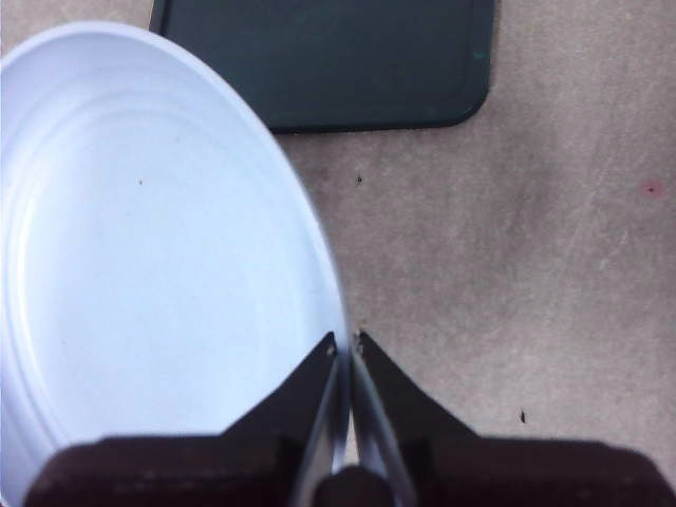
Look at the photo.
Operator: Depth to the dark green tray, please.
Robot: ~0.333 metres.
